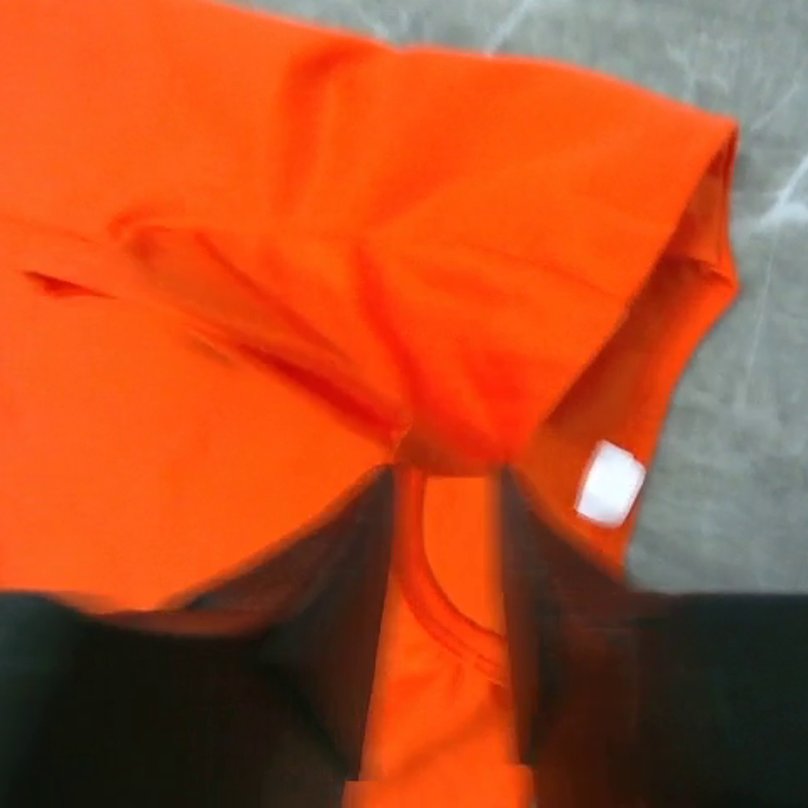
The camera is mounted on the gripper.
Which way should the orange fabric @ (x=246, y=260) slide to get farther from the centre of the photo, right or left?
left
In a list sorted by increasing x-coordinate, would an object exactly at the image centre come before or after the orange fabric @ (x=246, y=260)?
after
